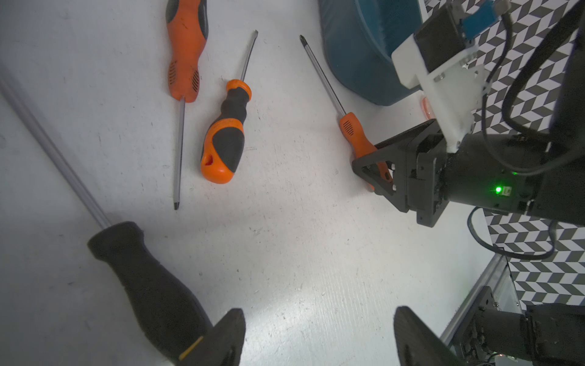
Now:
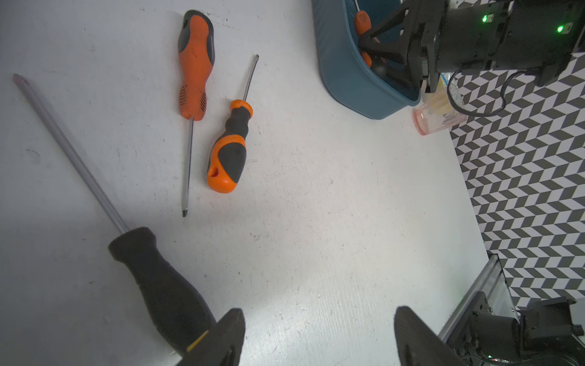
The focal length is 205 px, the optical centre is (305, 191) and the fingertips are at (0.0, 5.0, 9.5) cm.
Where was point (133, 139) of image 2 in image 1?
[116, 122]
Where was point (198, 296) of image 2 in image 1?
[191, 297]
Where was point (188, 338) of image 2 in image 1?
[180, 345]
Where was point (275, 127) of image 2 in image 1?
[276, 111]
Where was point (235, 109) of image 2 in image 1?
[232, 89]
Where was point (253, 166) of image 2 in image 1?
[252, 154]
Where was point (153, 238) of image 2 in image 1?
[140, 233]
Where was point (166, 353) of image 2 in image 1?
[157, 360]
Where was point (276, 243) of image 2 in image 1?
[278, 238]
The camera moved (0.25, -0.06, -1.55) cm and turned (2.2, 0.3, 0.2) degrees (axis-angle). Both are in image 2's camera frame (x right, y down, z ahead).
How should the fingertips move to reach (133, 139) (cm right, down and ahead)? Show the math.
In image 1: (116, 122)
Lens distortion: small
Without the rotation = (116, 122) rotated by (-2.2, -0.3, -0.2) degrees = (116, 131)
Shift in x = 116 − 133 = -17 px
Pixels from centre = 116 − 305 = -189 px
Depth = (focal length × move right − pixels from centre × move ahead) ÷ shift = (205 × 0.25 − (-189) × (-1.55)) ÷ (-17) = (51.25 − 292.95) ÷ (-17) = -241.7 ÷ (-17) = 14.2 cm
Right of the camera ≈ -12.0 cm
Down from the camera ≈ -3.4 cm
From the fingertips = (right, down, depth) − fingertips = (-12.0, -3.4, 14.2) − (0.0, 5.0, 9.5) = (-12.0, -8.4, 4.7) cm
Would closing now pinch that exact spot? no
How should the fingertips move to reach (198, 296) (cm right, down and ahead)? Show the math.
In image 1: (191, 297)
Lens distortion: small, but non-square pixels can throw off triangulation
Depth ≈ 12.7 cm
Right of the camera ≈ -6.7 cm
Down from the camera ≈ 6.1 cm
From the fingertips = (right, down, depth) − fingertips = (-6.7, 6.1, 12.7) − (0.0, 5.0, 9.5) = (-6.7, 1.1, 3.2) cm
Would closing now pinch that exact spot? no
